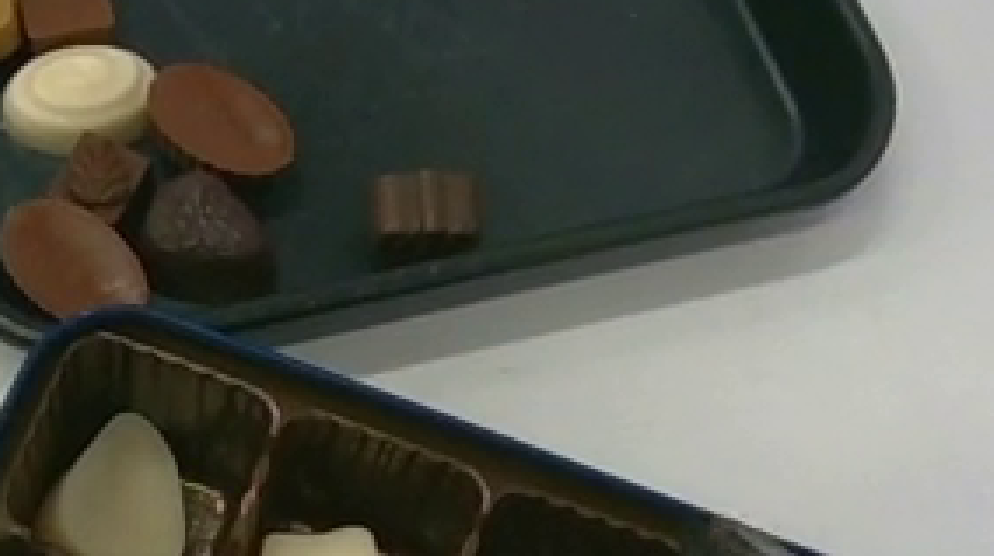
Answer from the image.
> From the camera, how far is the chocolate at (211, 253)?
345 millimeters
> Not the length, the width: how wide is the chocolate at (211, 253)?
27 millimeters
